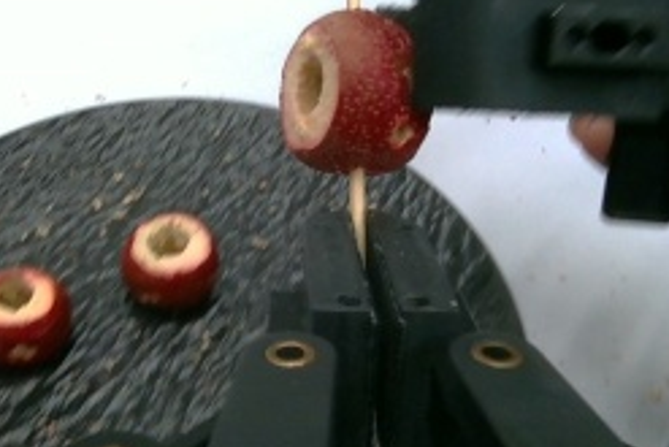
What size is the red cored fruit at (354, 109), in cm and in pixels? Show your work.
Actual size ≈ 2.4 cm
Endpoints: (354, 9), (354, 169)
Size in the image = 169 - 9 = 160 px
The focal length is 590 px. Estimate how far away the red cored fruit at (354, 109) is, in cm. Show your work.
Depth = focal length · actual size / size in the image = 590 · 2.4 / 160 = 8.8 cm
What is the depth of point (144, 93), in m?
0.29
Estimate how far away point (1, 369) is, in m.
0.17
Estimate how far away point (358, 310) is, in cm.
7.7
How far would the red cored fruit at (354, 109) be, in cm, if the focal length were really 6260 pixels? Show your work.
Depth = focal length · actual size / size in the image = 6260 · 2.4 / 160 = 93.9 cm
